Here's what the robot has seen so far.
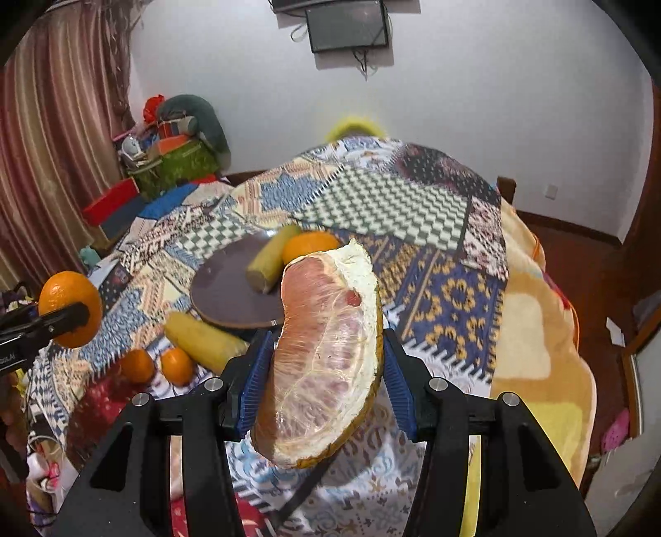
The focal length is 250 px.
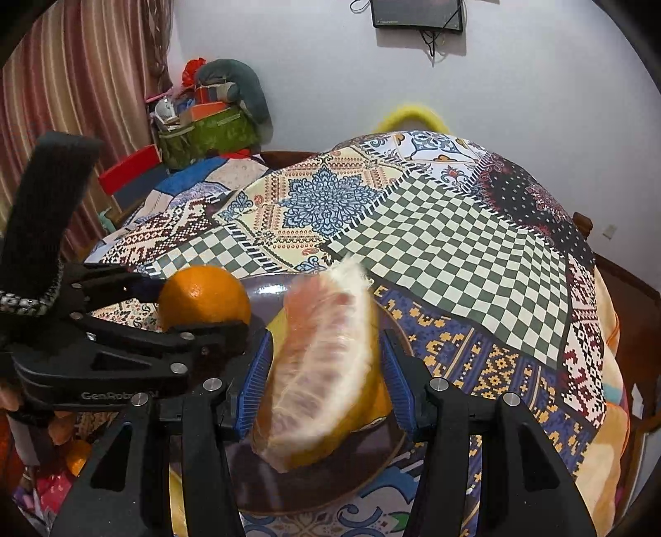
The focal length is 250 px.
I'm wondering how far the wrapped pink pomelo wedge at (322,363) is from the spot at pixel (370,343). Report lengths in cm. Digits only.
2

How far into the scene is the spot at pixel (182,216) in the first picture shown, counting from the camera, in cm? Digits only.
45

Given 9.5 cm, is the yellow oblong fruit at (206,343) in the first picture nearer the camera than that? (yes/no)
no

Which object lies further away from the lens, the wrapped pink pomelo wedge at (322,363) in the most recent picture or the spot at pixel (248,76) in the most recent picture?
spot at pixel (248,76) in the most recent picture

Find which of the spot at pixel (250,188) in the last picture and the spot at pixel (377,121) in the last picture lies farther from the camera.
spot at pixel (377,121) in the last picture

